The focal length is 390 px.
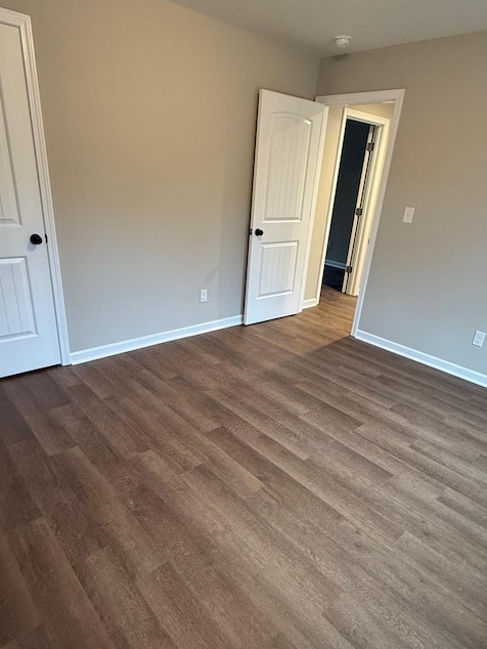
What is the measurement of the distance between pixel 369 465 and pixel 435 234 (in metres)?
2.10

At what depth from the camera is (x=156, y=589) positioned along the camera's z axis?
4.72 feet

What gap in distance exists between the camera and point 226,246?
3.77 meters

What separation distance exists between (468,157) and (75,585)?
3623mm

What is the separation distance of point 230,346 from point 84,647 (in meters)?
2.55

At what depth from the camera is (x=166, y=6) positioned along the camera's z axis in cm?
283

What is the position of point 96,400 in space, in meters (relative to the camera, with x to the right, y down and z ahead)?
(-0.98, 0.52, 2.62)

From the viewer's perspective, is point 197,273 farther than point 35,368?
Yes

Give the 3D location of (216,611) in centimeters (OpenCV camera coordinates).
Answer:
(-10, 105, 137)

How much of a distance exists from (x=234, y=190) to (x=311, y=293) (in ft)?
5.67

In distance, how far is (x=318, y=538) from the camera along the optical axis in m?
1.70

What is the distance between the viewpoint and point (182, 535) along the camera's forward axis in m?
1.67

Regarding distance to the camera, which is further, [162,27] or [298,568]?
[162,27]

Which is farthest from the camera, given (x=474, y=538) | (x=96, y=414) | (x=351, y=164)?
(x=351, y=164)

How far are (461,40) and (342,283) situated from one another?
3348 millimetres

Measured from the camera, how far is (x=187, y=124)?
318cm

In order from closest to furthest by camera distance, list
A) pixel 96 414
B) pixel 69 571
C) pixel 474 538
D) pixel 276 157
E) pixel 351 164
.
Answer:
pixel 69 571 < pixel 474 538 < pixel 96 414 < pixel 276 157 < pixel 351 164

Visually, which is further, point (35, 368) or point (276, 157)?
point (276, 157)

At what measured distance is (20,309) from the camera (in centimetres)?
273

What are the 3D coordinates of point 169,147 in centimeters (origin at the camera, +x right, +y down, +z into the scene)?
(-57, -134, 313)

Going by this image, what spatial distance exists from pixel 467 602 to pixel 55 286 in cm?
291

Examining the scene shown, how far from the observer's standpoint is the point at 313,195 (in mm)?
4168

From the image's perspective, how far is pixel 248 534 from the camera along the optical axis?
66.7 inches
